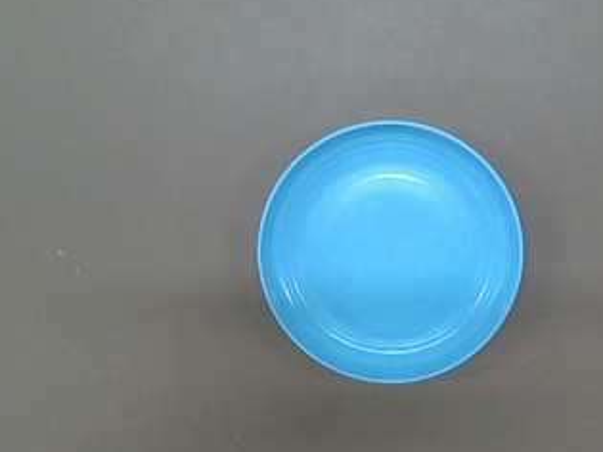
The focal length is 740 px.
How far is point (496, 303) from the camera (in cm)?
56.5
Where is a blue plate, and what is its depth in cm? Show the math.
Position in the image: (393, 253)
Edges: (257, 251), (523, 251)
Apparent size = 523 - 257 = 266 px
True size ≈ 19.8 cm
Depth = focal length × true size / apparent size = 740 × 19.8 / 266 = 55.1 cm
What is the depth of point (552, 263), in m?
0.579
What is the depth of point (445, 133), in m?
0.532
